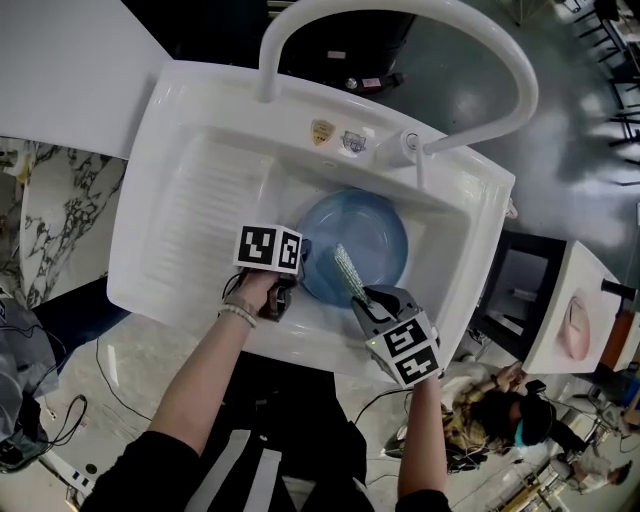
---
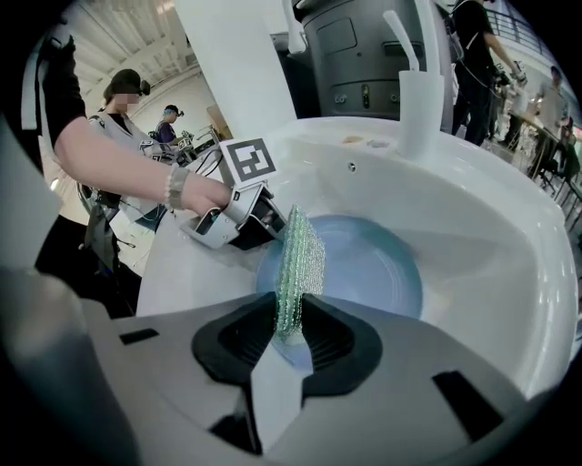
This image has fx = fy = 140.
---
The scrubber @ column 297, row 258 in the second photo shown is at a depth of 11.7 cm.
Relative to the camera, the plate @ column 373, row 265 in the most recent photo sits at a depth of 19.8 cm.
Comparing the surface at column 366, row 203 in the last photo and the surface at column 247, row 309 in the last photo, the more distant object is the surface at column 366, row 203 in the last photo.
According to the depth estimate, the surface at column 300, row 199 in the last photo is 32.2 cm from the camera.
